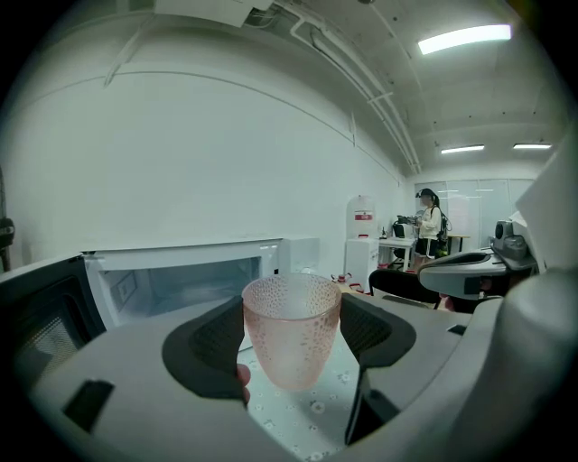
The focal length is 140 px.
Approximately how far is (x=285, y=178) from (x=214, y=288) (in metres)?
0.850

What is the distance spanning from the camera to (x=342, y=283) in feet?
3.728

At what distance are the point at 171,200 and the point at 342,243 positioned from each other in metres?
1.511

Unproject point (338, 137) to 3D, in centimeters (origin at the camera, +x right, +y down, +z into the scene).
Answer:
(55.9, -107.3, 135.6)

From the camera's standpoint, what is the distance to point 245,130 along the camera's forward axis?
0.776 m

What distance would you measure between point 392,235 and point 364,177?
171.5cm

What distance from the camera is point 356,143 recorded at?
5.270 feet

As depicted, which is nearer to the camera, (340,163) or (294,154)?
(294,154)

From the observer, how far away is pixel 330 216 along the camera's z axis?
1.289 meters

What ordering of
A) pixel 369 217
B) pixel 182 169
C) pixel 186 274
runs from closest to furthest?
1. pixel 186 274
2. pixel 182 169
3. pixel 369 217

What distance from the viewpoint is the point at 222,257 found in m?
0.202

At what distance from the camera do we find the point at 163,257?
0.495 feet

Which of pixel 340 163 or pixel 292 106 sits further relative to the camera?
pixel 340 163

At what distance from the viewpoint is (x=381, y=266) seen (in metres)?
1.423

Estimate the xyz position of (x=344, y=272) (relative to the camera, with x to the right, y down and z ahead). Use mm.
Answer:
(628, 497, 1470)

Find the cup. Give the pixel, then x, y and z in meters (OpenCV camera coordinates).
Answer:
[291, 342], at (0.001, 0.068, 0.069)

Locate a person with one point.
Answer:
[426,226]

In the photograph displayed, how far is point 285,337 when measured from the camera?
0.068 m

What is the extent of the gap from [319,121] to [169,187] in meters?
1.437
